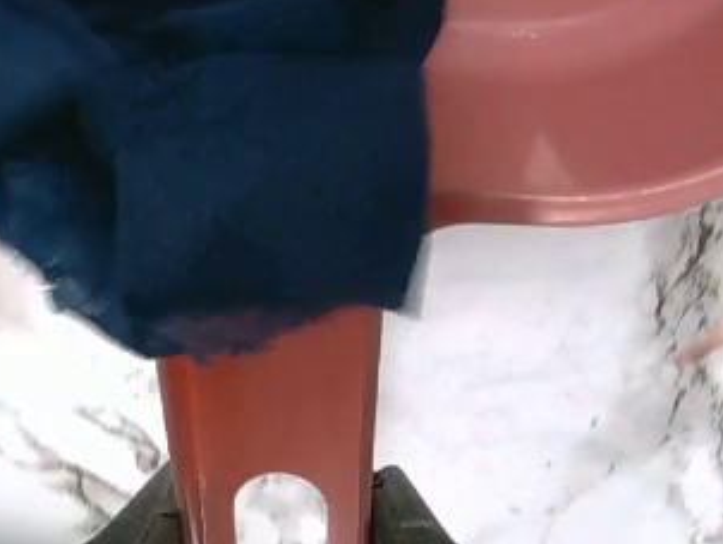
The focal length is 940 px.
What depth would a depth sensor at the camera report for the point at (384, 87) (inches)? 3.4 inches
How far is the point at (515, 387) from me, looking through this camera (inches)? 7.5 inches
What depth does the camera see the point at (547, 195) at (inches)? 3.9 inches
